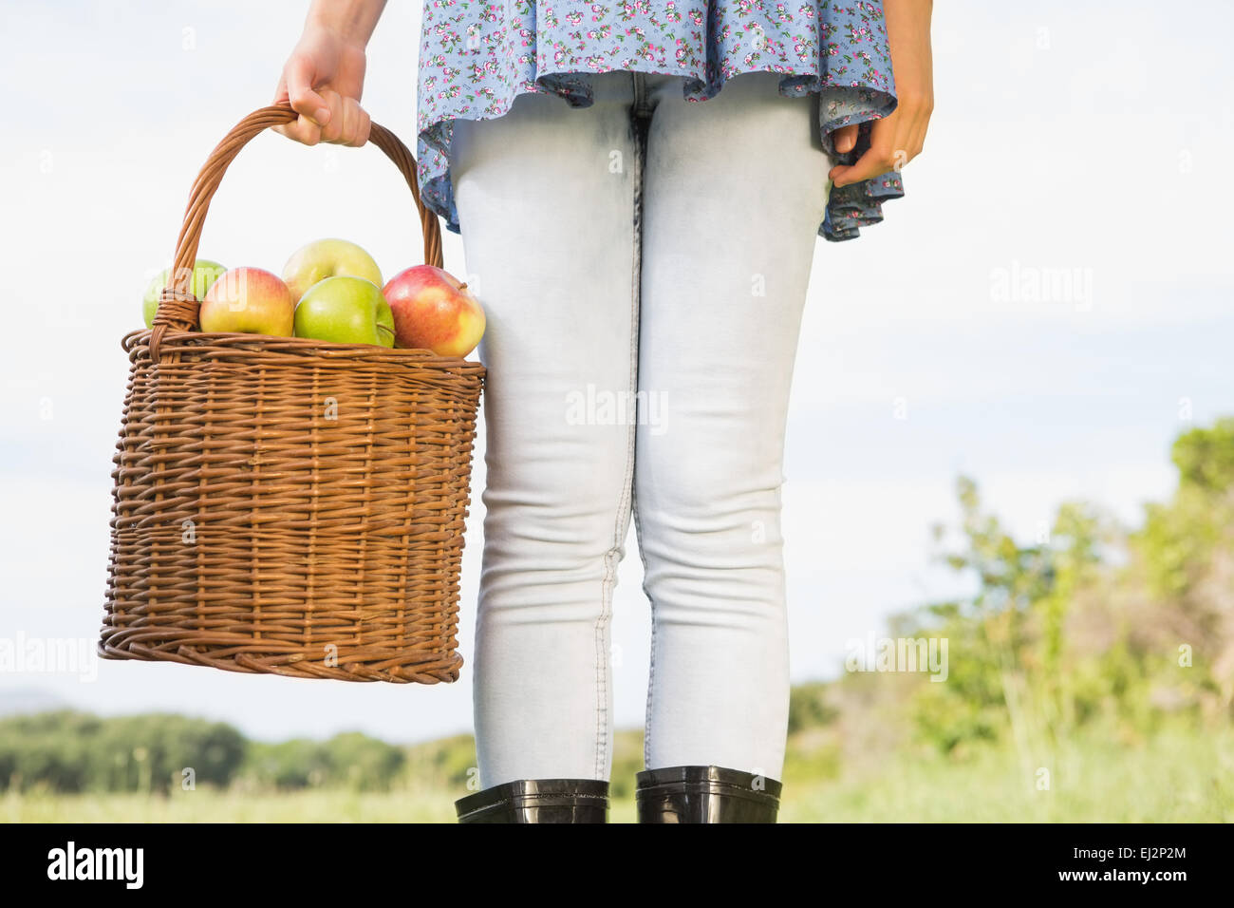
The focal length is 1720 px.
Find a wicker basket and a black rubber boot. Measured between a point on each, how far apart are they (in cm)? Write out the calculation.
Wicker basket: at (287, 485), depth ~ 135.9 cm
Black rubber boot: at (538, 802), depth ~ 137.8 cm
Offset in the image plane ~ 32.2 cm
Depth offset = 137.8 - 135.9 = 1.9 cm
Straight-line distance = sqrt(offset in the image plane**2 + depth offset**2) = sqrt(32.2**2 + 1.9**2) = 32.3 cm
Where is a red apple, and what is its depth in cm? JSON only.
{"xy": [433, 312], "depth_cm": 142.0}
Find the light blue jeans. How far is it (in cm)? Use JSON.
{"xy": [638, 413], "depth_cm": 144.4}
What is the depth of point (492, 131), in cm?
143.1
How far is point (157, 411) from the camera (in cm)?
138.0
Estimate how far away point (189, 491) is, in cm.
136.3
